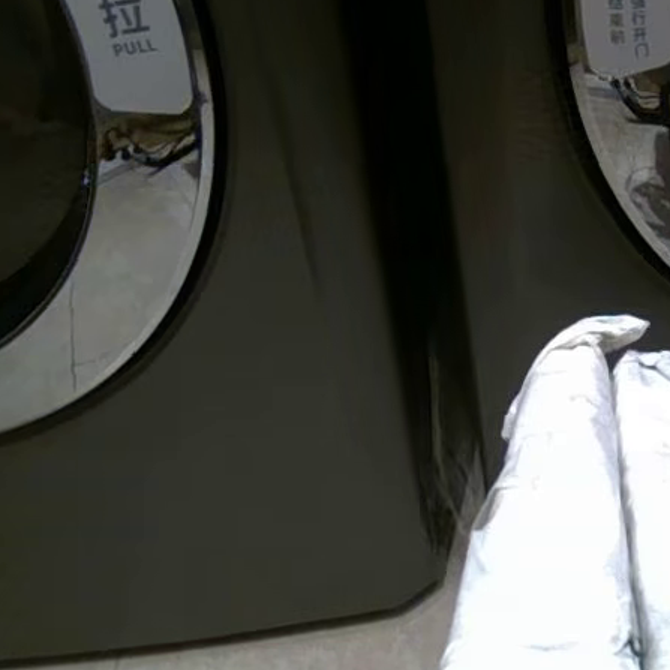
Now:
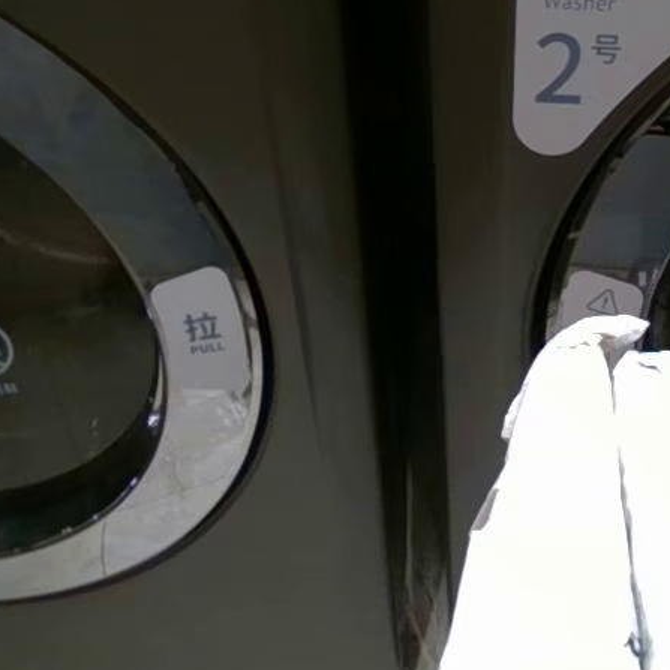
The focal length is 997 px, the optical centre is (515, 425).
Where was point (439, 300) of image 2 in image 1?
out of view
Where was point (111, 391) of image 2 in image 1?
[26, 129]
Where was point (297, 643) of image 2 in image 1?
[303, 496]
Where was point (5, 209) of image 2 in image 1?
out of view
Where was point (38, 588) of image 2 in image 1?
out of view
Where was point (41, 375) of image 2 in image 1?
out of view
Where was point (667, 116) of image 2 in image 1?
out of view
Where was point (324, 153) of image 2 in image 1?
out of view
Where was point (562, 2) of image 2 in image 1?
out of view
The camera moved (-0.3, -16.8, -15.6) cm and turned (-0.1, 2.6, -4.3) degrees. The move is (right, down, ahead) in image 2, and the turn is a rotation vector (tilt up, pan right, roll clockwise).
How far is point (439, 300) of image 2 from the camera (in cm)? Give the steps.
Match in image 1: out of view, so can't triangulate
Depth by eye: about 70.3 cm
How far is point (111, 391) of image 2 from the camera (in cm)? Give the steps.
Match in image 1: (26, 129)
Lens distortion: small
With the camera's turn undone = (26, 129) rotated by (0.1, -2.6, 4.3) degrees = (-7, 82)
Parallax in y = 82 - 391 = -309 px
Pixels from centre = 82 - 425 = -343 px
Depth = (focal length * move down - pixels from centre * move ahead) / parallax = (997 * (-16.8) - (-343) * (-15.6)) / (-309) = (-16749.6 - 5350.8) / (-309) = -22100.4 / (-309) = 71.5 cm
